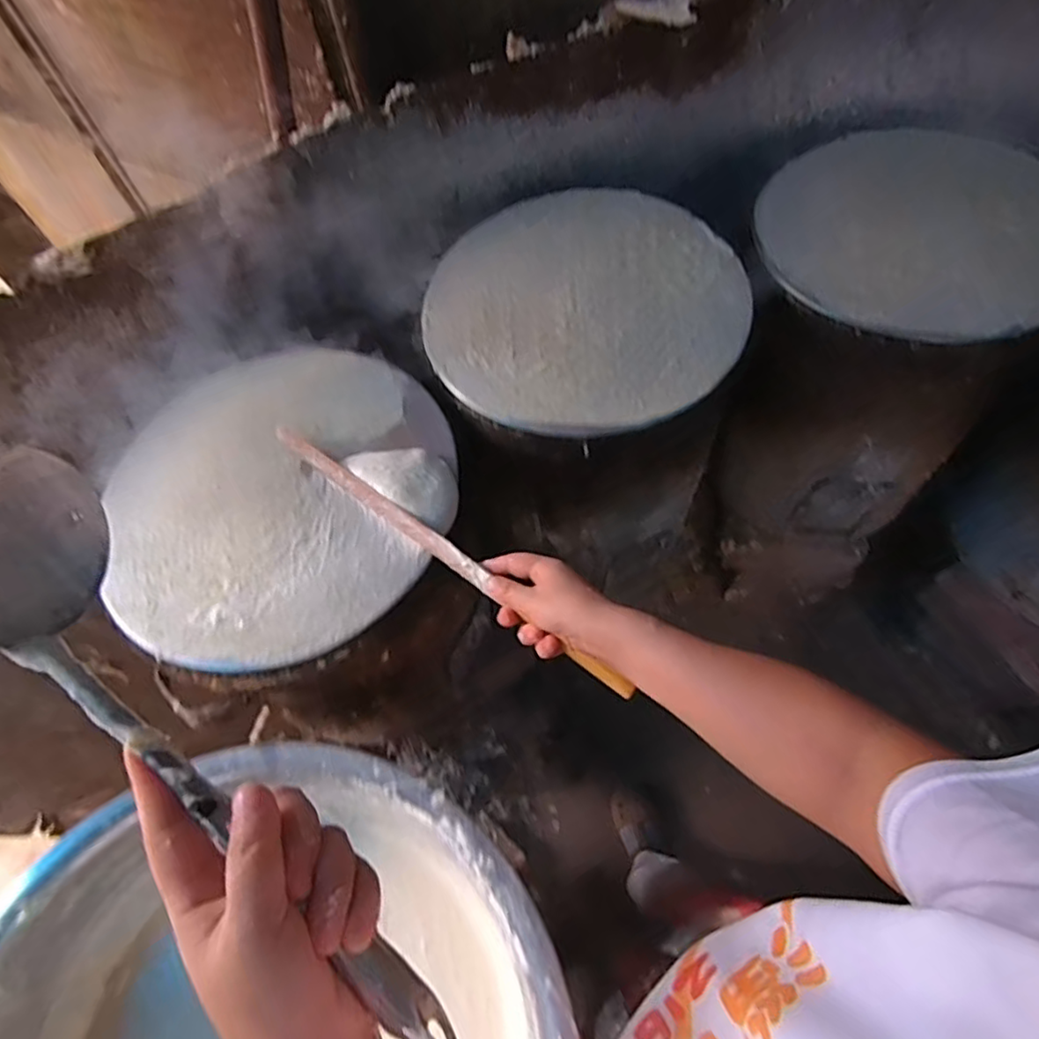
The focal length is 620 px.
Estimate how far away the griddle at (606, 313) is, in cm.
73.0
